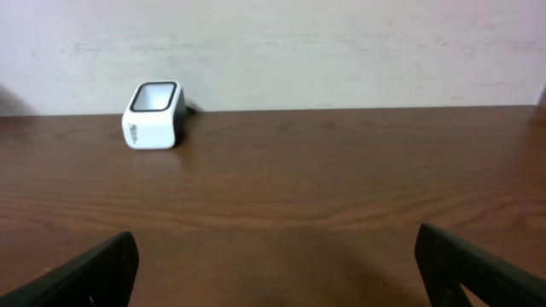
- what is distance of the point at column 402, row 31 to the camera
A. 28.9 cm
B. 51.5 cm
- B
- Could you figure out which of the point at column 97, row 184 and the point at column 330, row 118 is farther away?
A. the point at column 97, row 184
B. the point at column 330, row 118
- B
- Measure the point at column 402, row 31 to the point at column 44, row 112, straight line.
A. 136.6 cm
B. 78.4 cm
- B
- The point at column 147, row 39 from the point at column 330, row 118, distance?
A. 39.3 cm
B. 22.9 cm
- A
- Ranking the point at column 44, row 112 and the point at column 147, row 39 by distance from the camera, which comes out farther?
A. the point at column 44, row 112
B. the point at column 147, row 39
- A
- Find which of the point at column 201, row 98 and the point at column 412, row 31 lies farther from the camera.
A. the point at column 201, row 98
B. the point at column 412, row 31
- A
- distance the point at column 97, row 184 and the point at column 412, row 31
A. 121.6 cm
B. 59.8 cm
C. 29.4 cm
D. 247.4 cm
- B
